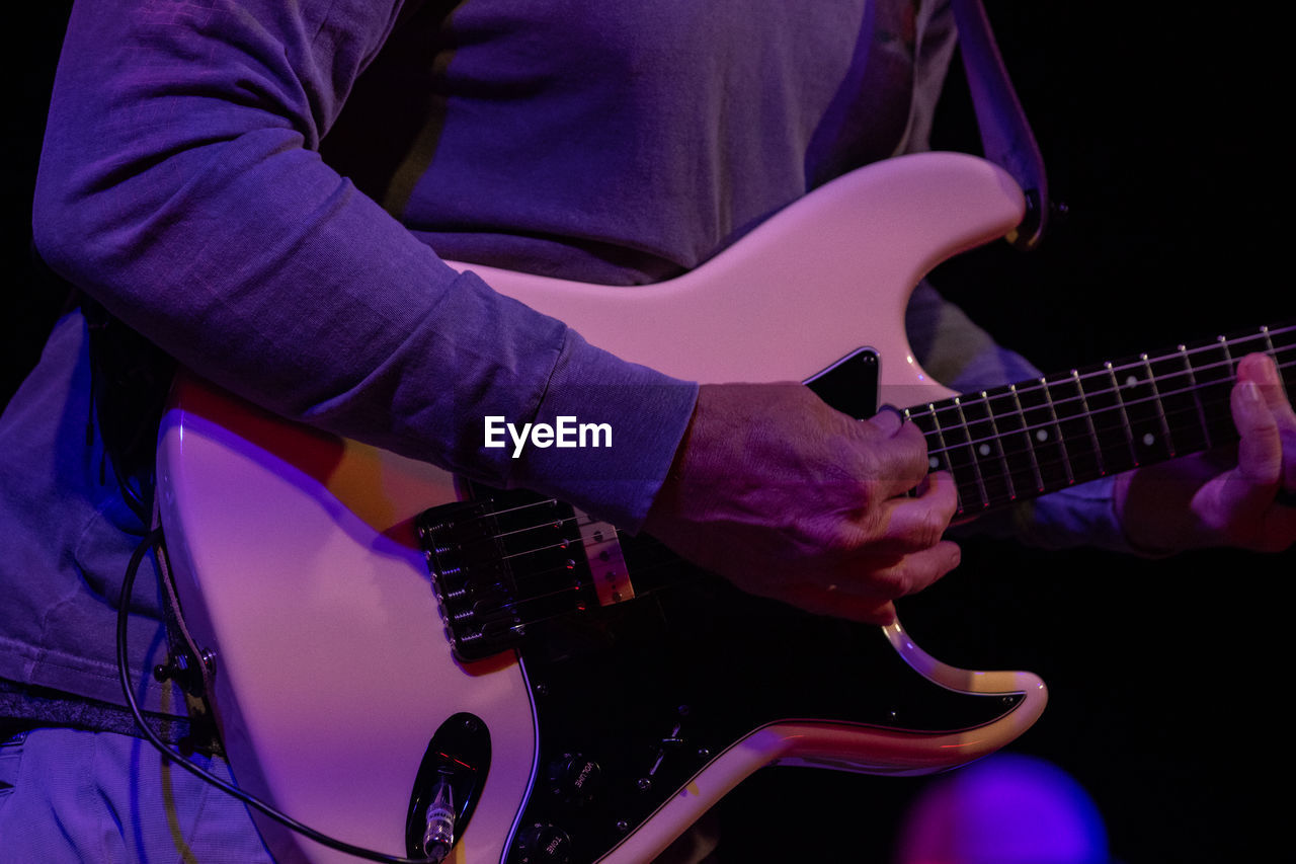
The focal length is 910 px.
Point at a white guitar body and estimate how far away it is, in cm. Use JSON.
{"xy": [373, 595], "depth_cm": 42.6}
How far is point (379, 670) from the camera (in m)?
0.42
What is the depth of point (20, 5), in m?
0.60
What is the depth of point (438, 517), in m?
0.44
